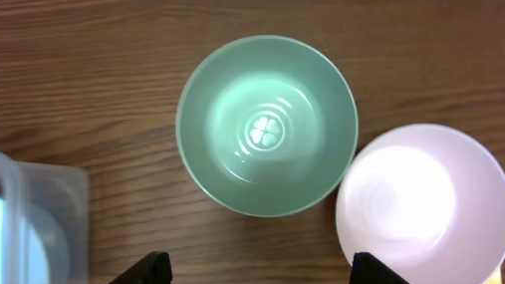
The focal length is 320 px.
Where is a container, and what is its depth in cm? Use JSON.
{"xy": [13, 203], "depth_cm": 15.8}
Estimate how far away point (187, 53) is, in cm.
26.0
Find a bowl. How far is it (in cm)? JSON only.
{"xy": [424, 207], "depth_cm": 25.5}
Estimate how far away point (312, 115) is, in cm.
25.8
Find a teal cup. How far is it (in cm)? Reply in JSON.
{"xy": [268, 114], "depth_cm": 25.8}
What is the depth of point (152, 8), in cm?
26.1
